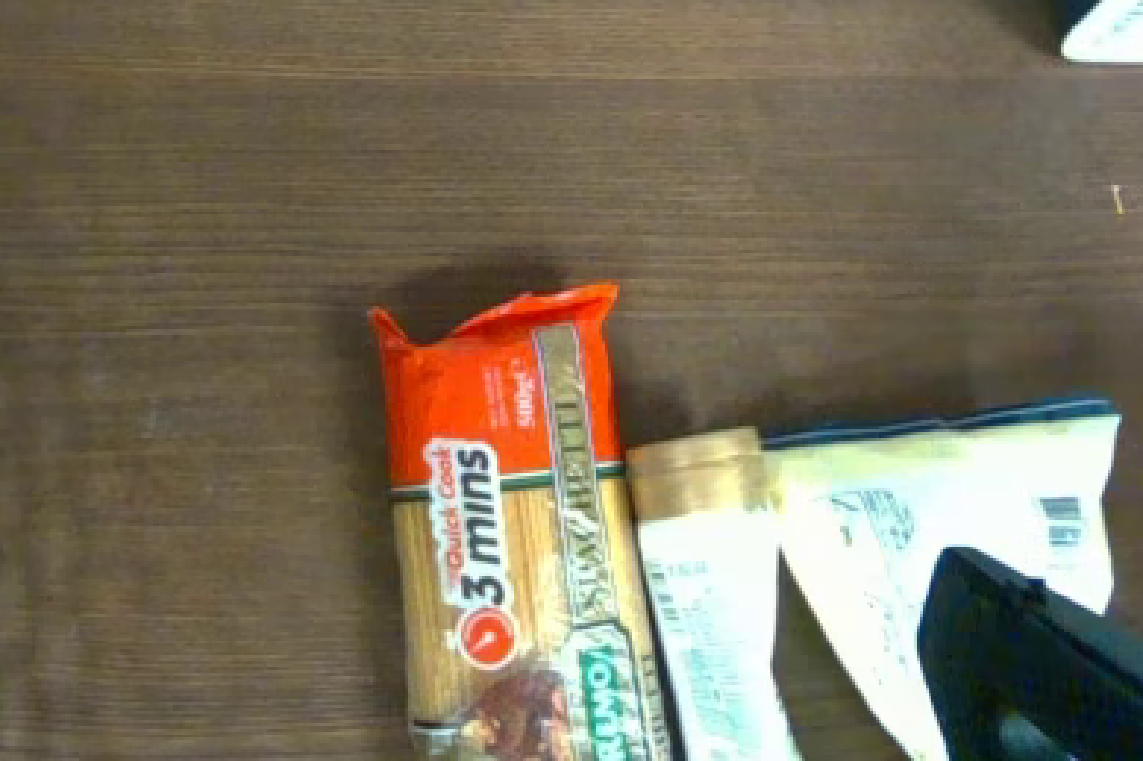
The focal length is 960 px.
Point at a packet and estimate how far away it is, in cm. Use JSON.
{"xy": [536, 694], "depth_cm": 31.1}
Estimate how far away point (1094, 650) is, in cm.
7.2
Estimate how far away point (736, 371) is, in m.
0.380
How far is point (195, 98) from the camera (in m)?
0.392
